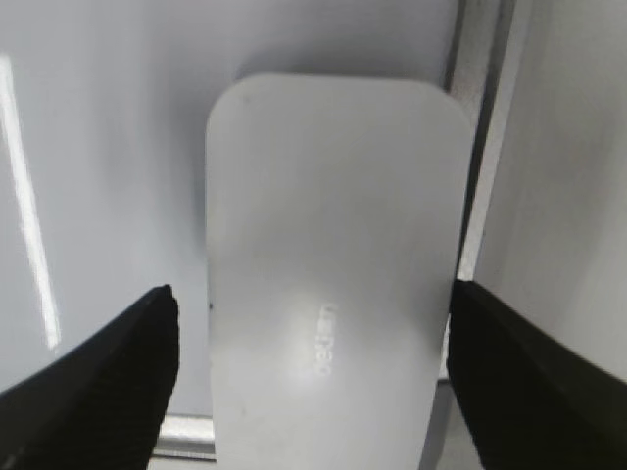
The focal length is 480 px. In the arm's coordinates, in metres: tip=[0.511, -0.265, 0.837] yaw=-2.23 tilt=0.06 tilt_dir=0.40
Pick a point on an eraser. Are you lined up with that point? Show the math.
Eraser: at (334, 244)
Going straight down, the gripper lands at: (311, 316)
Gap right in the image ≈ 0.005 m
Gap up in the image ≈ 0.019 m
Image right, in the arm's axes = (cos(yaw), sin(yaw)) = (cos(-2.23), sin(-2.23)) = (-0.612, -0.790)
Image up, in the arm's axes = (-sin(yaw), cos(yaw)) = (0.790, -0.612)
Move = gap right × image right + gap up × image up = 0.005 × (-0.612, -0.790) + 0.019 × (0.790, -0.612) = (0.012, -0.016) m
New position = tip + move = (0.511, -0.265) + (0.012, -0.016) = (0.523, -0.281) m
Length of the move = √(0.012² + (-0.016)²) = 0.02000 m
Lined up (within 0.02 m)? 0.02000 ≥ 0.02, so no
